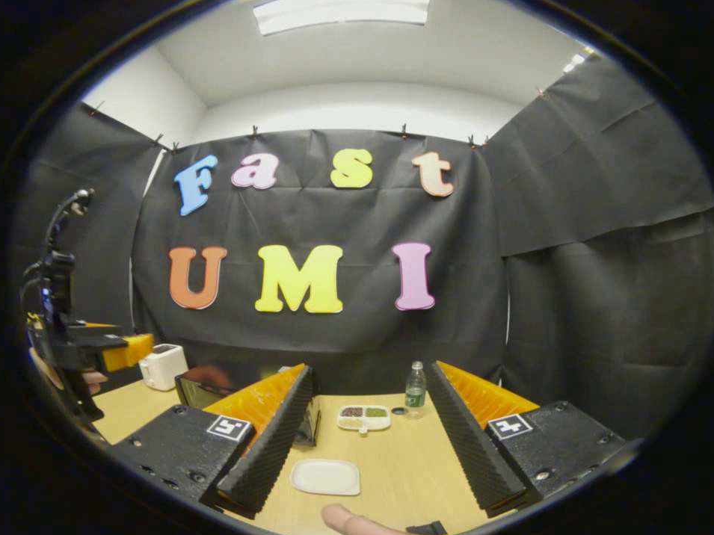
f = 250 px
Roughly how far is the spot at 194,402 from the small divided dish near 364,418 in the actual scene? ~51.2 centimetres
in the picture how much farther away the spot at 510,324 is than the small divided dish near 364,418 ~26.7 centimetres
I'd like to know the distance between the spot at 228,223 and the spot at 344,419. ~97.7 centimetres
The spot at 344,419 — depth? ~60.7 centimetres
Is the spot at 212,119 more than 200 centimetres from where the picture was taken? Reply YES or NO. NO
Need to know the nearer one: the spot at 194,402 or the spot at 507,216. The spot at 194,402
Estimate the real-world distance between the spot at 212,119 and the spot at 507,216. ~194.8 centimetres
